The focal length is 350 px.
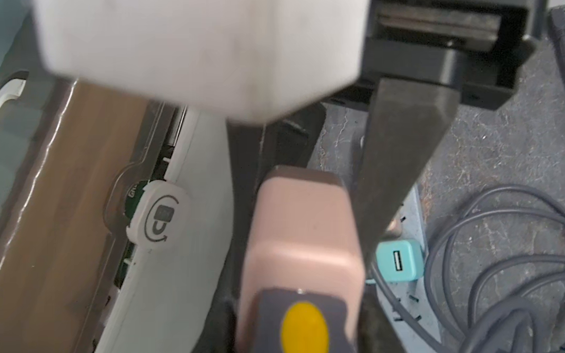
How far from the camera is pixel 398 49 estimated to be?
0.09 metres

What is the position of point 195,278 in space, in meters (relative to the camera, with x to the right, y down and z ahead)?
(-0.087, 0.092, 0.378)

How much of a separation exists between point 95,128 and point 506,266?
0.33m

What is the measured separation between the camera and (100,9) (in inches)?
1.41

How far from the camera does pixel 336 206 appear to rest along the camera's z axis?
9.2 cm

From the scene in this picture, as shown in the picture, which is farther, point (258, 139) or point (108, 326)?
point (108, 326)

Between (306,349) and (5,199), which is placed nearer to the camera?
(306,349)

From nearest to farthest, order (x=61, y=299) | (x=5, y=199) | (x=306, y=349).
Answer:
(x=306, y=349), (x=5, y=199), (x=61, y=299)

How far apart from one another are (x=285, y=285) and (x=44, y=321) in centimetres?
26.0

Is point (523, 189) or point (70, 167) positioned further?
point (523, 189)

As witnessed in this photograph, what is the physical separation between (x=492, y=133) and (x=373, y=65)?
272mm

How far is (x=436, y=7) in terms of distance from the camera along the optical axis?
0.09 meters

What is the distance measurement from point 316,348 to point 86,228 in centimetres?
25.1

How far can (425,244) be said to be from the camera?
0.996 ft

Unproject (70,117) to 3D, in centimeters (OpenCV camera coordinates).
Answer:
(-14.9, -4.0, 25.2)

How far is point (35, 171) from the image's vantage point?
246 mm

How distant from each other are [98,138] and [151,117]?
0.04 metres

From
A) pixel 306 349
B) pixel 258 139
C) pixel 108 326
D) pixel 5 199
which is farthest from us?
pixel 108 326

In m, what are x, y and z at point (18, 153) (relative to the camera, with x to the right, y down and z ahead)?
(-0.182, -0.017, 0.253)

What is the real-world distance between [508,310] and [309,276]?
271 mm

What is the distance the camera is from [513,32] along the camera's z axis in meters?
0.09

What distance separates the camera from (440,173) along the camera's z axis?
0.33m

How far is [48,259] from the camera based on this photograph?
10.26 inches
